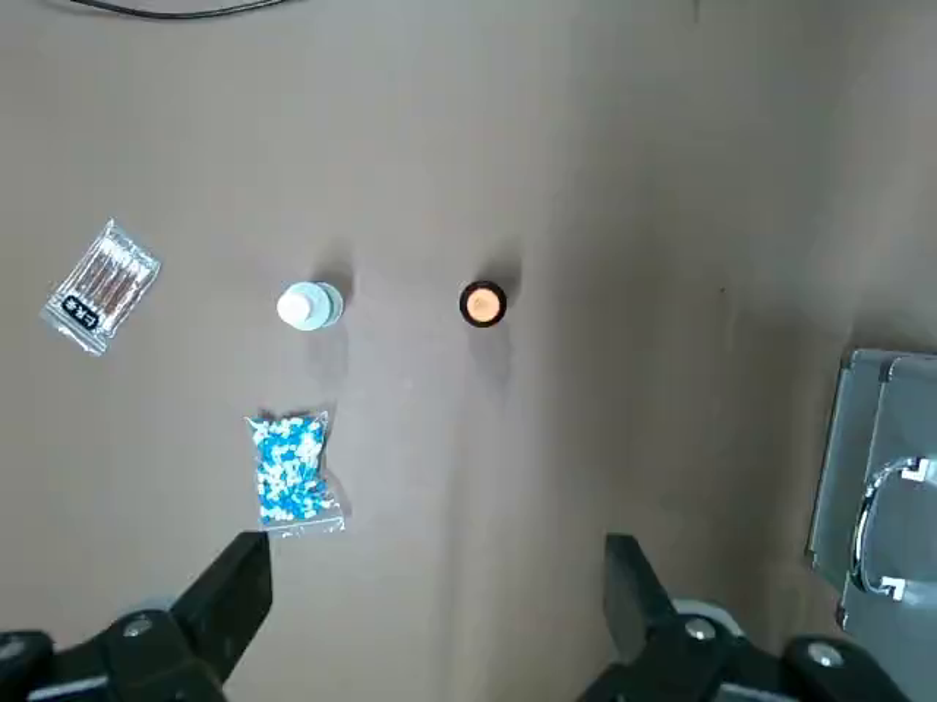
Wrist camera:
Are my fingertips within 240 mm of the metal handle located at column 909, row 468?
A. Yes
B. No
B
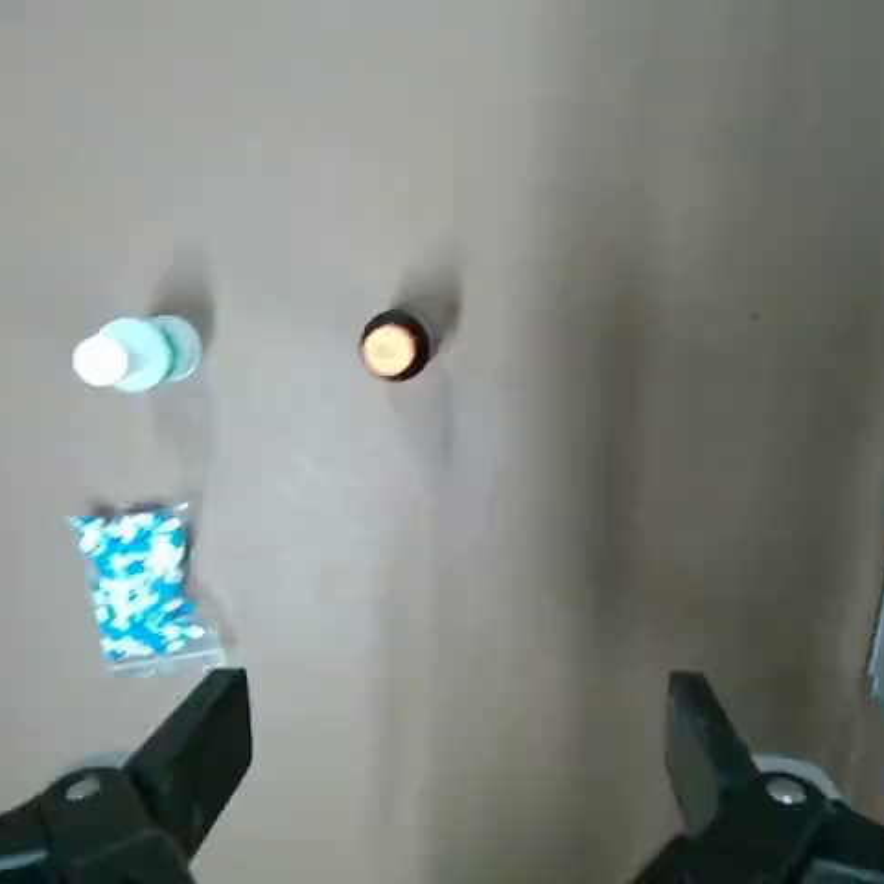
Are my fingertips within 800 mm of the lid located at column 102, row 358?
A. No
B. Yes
B
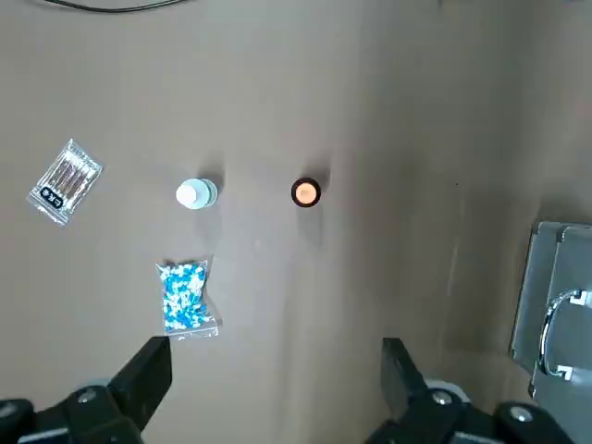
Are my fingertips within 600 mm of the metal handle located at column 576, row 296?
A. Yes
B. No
A
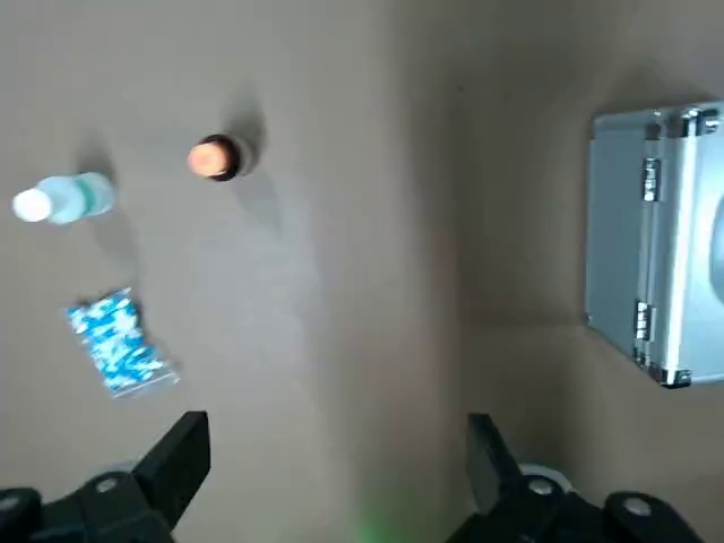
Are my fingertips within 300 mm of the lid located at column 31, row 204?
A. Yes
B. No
B
